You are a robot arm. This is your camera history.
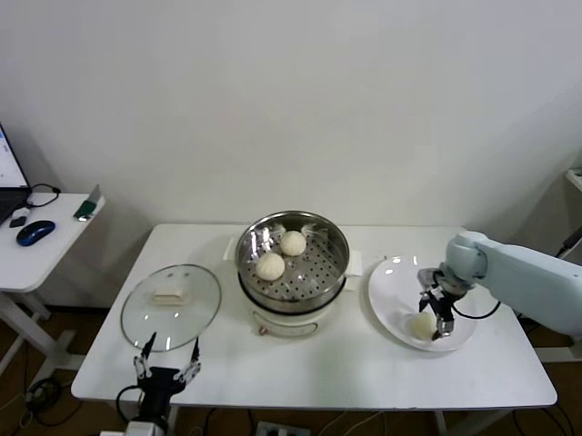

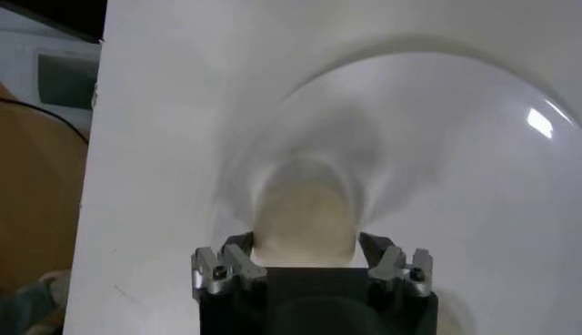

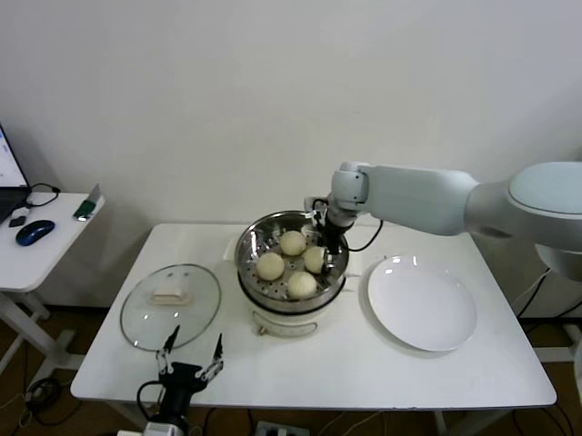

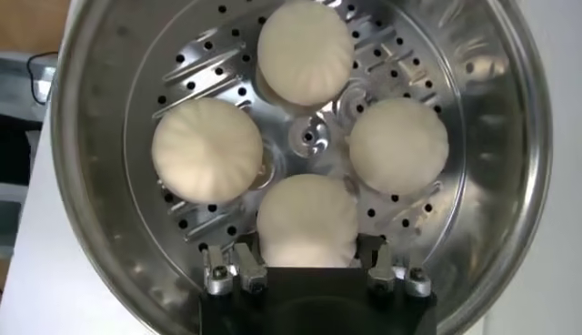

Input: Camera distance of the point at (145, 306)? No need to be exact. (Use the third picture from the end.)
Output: 0.25 m
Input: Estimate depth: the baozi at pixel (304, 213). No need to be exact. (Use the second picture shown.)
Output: 0.25 m
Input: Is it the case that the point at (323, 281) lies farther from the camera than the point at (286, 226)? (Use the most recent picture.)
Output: no
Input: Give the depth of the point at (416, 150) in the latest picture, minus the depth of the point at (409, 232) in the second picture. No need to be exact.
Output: -0.04 m
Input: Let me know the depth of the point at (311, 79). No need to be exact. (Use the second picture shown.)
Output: 0.24 m
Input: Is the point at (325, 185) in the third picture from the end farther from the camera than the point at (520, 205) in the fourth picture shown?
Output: yes
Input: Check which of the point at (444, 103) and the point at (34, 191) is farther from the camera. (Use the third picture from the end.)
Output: the point at (34, 191)
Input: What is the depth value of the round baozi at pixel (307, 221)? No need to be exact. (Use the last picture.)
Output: 0.22 m
